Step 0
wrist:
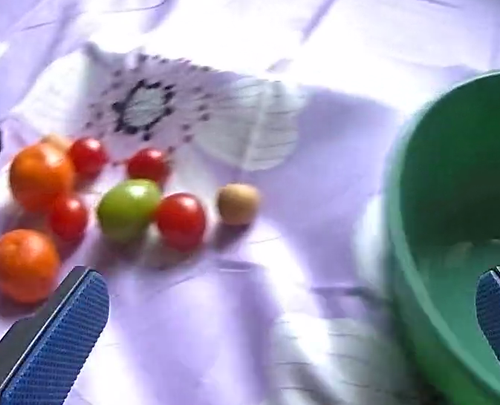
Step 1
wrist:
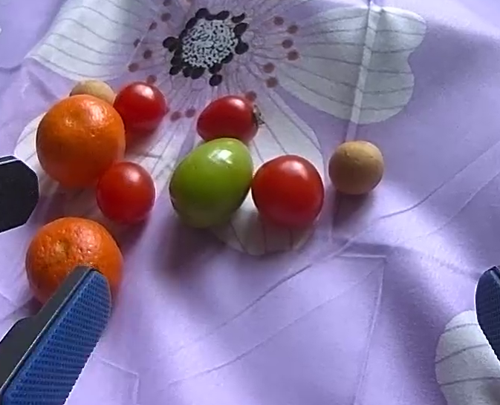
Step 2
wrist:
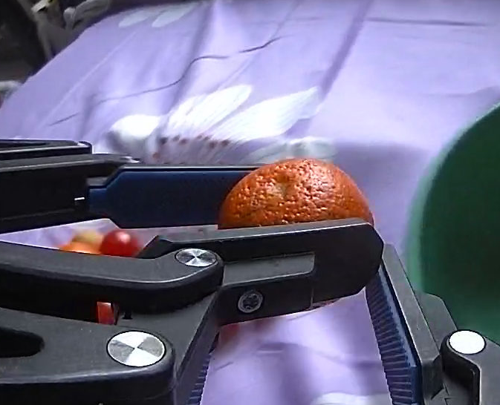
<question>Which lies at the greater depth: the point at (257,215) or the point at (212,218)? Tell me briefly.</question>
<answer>The point at (212,218) is further.</answer>
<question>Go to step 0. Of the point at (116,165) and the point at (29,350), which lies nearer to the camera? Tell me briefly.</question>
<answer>Going with the point at (29,350).</answer>
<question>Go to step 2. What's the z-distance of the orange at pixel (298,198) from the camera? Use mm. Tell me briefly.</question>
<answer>The camera is 106 millimeters from the orange at pixel (298,198).</answer>
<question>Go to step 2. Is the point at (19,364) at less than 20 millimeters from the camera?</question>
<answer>no</answer>
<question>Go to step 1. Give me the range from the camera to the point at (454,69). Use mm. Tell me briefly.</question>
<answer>The camera is 215 millimeters from the point at (454,69).</answer>
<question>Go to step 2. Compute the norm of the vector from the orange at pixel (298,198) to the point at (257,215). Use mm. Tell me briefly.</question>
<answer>10 millimeters</answer>
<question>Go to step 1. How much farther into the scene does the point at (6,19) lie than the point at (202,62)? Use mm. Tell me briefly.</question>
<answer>About 56 millimeters.</answer>
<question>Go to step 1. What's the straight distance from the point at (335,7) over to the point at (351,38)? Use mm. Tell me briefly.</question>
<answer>About 23 millimeters.</answer>
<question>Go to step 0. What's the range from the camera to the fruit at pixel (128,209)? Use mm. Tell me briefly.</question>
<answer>Depth: 255 millimeters.</answer>
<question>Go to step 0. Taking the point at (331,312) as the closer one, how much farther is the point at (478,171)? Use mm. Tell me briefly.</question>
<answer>Roughly 45 millimeters.</answer>
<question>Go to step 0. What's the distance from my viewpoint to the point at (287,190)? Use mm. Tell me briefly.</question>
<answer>It's 272 millimeters away.</answer>
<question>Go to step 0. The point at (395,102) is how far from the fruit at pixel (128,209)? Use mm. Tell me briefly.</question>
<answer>approx 179 millimeters</answer>
